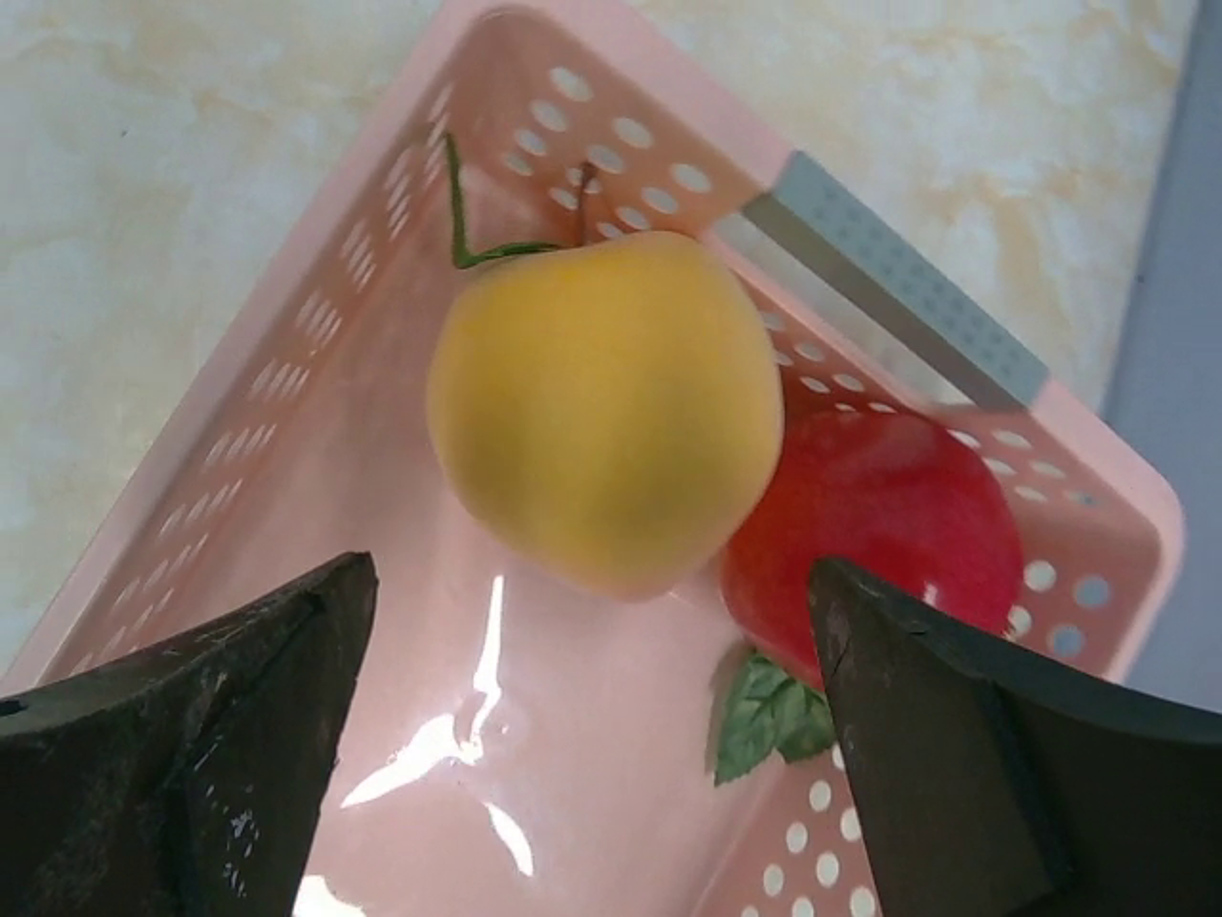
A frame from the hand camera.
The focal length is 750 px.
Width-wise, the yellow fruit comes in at 7.6 centimetres.
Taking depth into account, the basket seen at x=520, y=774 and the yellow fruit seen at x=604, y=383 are 13.8 centimetres apart.
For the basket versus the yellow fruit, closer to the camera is the yellow fruit.
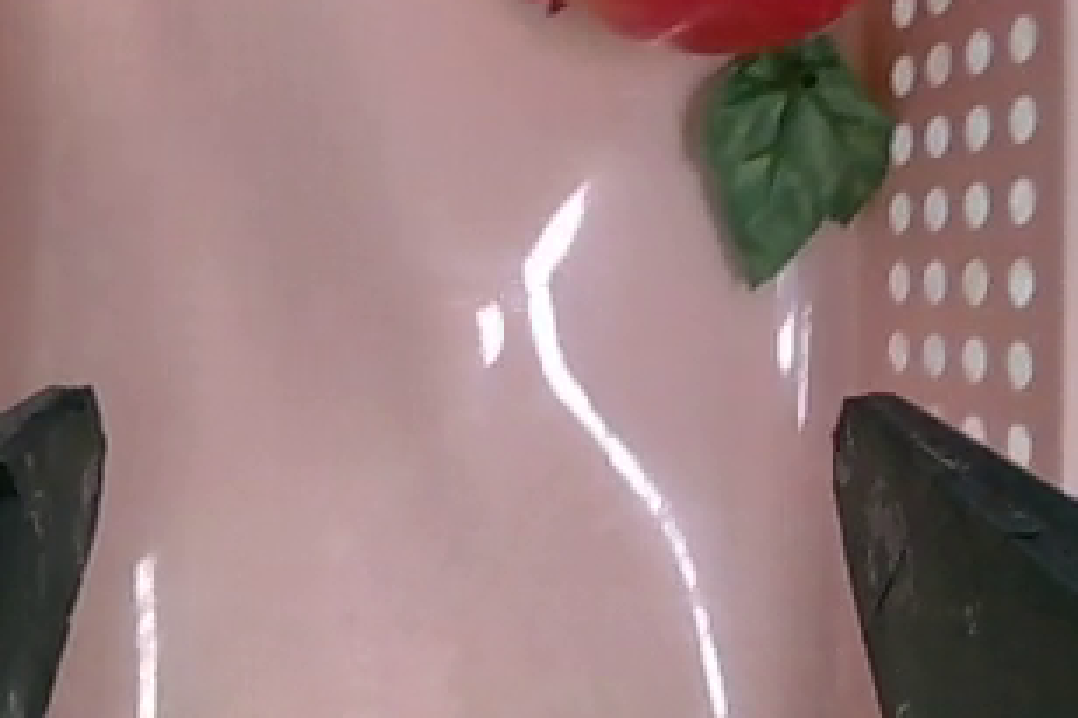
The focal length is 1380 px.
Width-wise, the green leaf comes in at 4.0 centimetres.
